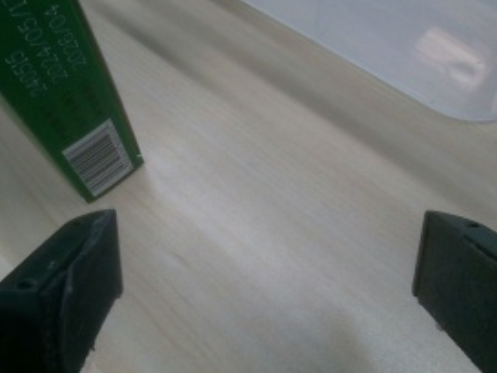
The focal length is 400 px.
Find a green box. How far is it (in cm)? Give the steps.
Location: (33, 86)
Opposite edges: (2, 96), (90, 26)
Size in pixels = √((90 - 2)² + (96 - 26)²) = 112 px
Actual size ≈ 2.9 cm
Distance = focal length · actual size / size in pixels = 400 · 2.9 / 112 = 10.4 cm
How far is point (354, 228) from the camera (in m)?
0.145
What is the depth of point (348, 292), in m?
0.134
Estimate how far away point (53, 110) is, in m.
0.112
